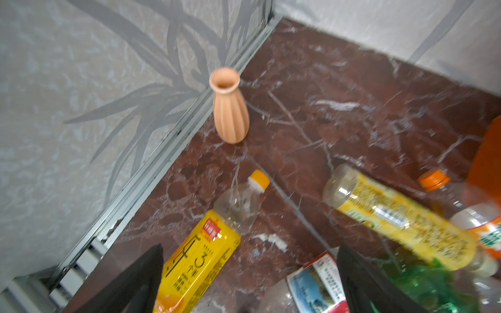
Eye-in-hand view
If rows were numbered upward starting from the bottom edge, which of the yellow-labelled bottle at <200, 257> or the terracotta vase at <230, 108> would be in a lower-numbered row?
The yellow-labelled bottle.
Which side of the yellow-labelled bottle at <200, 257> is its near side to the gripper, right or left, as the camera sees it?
Right.
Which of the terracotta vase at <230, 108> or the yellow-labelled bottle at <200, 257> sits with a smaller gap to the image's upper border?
The terracotta vase.
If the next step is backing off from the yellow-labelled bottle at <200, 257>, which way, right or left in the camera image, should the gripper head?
Right.
